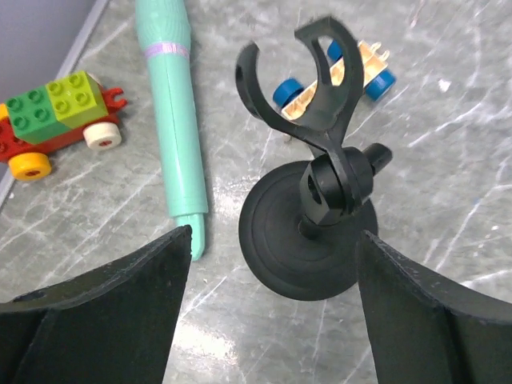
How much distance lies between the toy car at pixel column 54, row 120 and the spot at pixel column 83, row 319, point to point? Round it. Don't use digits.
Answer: Ten inches
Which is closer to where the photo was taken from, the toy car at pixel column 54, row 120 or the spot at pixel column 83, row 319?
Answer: The spot at pixel column 83, row 319
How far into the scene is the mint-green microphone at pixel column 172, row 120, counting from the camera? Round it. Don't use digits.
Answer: Eleven inches
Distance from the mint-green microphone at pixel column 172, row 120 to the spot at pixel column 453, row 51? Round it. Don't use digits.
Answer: Ten inches
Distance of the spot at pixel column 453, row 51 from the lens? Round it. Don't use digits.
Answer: Twelve inches
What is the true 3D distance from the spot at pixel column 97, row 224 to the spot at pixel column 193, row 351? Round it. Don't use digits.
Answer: Five inches
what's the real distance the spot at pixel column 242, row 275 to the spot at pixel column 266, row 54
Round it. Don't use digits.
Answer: Eight inches
